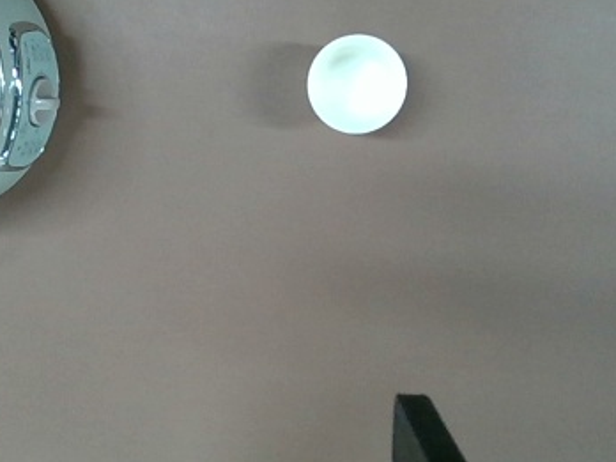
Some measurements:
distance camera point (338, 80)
54.4 centimetres
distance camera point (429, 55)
61.3 centimetres
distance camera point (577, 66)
61.7 centimetres
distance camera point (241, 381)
68.1 centimetres
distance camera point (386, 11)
60.3 centimetres
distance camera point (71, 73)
60.9 centimetres
